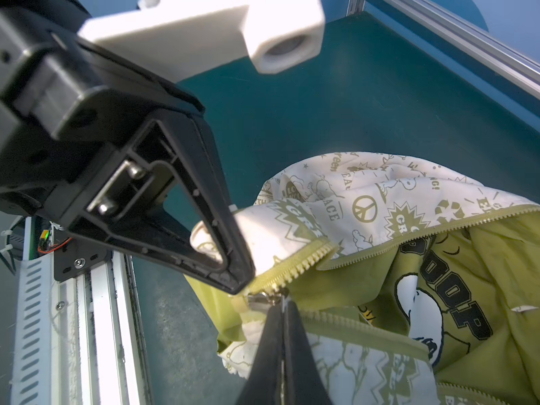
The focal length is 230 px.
By my estimate, the surface at (407, 315) is 256 mm from the camera.
The surface at (109, 378) appears at a camera distance of 285 mm.
The camera sees the surface at (143, 322) at a depth of 309 mm.
The surface at (134, 180) sits 98 mm from the camera.
The distance between the lens and the surface at (449, 274) is 298 mm.
From the lens, the surface at (108, 314) is about 314 mm away.
